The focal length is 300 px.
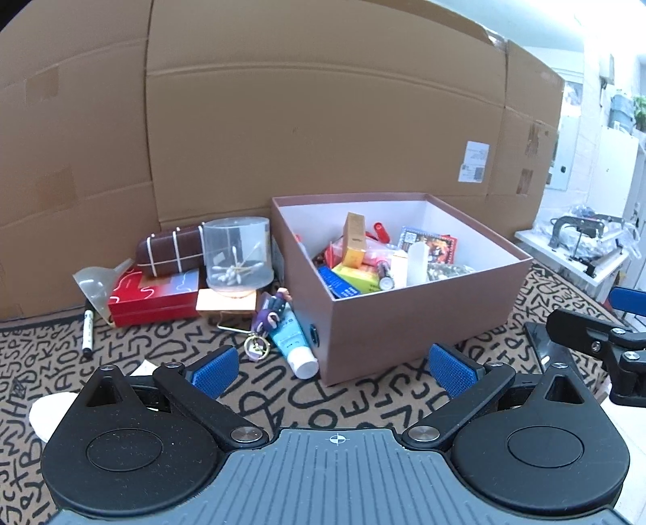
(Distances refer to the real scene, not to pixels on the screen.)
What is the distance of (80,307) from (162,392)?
0.50 m

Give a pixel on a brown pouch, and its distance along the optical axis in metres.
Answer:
(170, 250), 0.383 metres

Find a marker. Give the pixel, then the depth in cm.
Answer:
(87, 333), 32.2 cm

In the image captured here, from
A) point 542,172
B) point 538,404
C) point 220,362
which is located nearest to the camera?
point 538,404

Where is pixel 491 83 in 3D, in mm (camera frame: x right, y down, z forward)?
(333, -403, 480)

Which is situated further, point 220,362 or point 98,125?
point 98,125

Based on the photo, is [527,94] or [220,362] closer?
[220,362]

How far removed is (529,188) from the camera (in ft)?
2.35

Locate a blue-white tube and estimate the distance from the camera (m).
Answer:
(293,343), 0.337 m

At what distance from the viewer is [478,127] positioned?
0.53m

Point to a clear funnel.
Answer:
(95, 285)

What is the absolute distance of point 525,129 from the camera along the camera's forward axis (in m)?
0.59

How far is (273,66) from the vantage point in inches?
13.53

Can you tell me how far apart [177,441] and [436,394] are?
1.031 ft

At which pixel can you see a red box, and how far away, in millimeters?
(156, 293), 360 millimeters

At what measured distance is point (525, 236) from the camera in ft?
2.51

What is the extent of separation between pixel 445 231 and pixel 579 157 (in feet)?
2.96

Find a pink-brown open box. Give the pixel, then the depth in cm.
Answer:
(412, 319), 30.3 cm

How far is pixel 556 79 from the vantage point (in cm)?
54.0

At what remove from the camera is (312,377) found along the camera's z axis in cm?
32.8

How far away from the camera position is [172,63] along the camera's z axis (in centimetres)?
28.7

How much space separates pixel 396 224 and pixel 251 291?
1.043ft

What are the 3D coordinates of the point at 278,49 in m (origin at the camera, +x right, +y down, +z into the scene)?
(-0.079, -0.315, 0.332)
